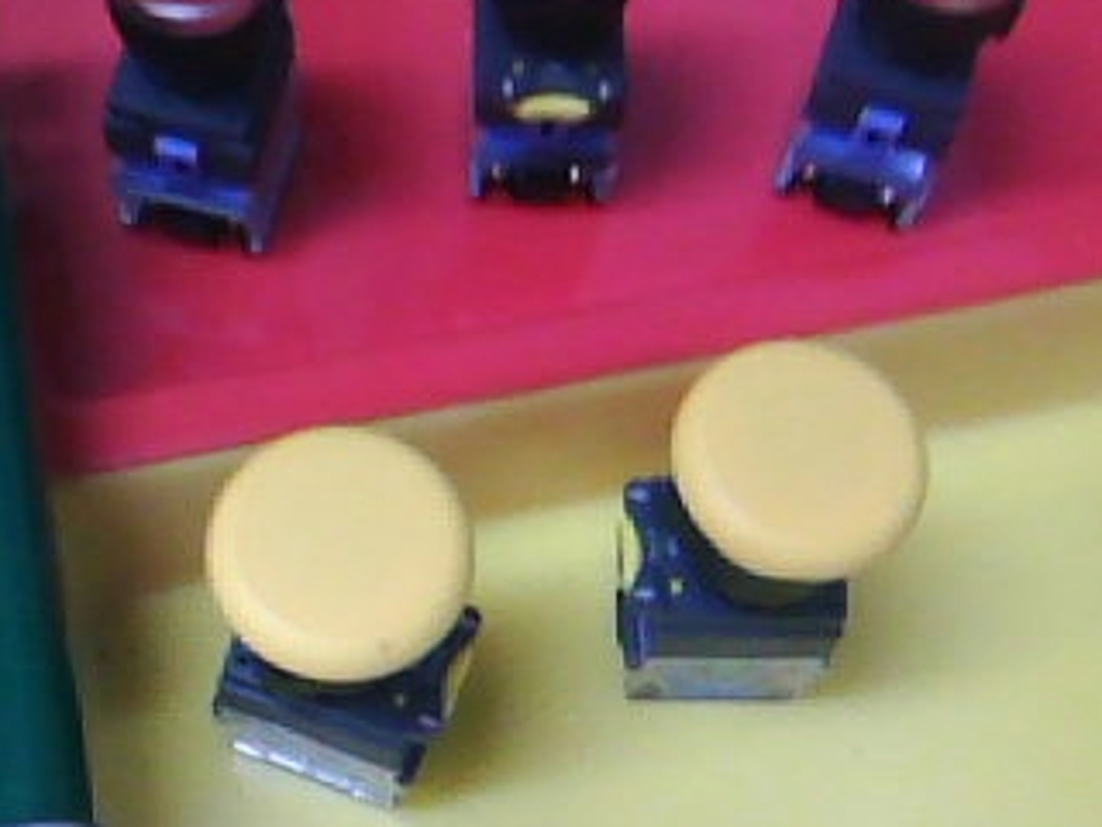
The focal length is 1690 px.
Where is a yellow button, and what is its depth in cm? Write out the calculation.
Position in the image: (339, 539)
Endpoints: (208, 554), (470, 554)
Size in the image = 470 - 208 = 262 px
True size ≈ 3.7 cm
Distance = focal length × true size / size in the image = 1690 × 3.7 / 262 = 23.9 cm
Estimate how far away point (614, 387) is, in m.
0.306
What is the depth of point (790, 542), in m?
0.245
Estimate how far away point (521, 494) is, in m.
0.321
